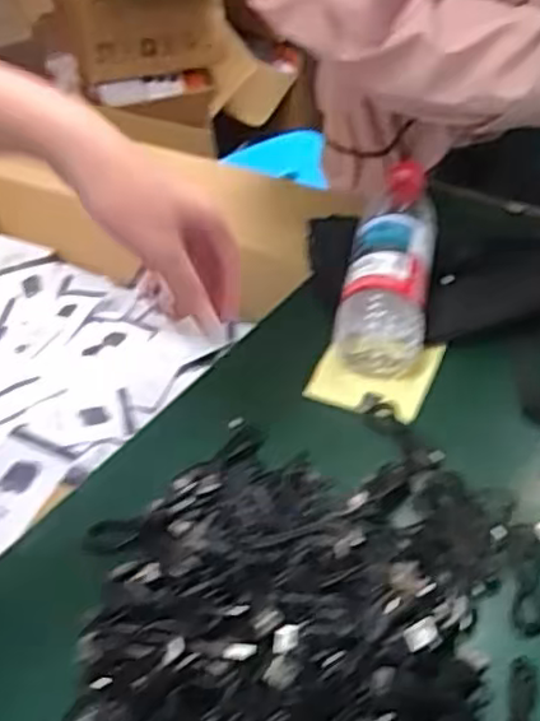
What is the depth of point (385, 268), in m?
0.641
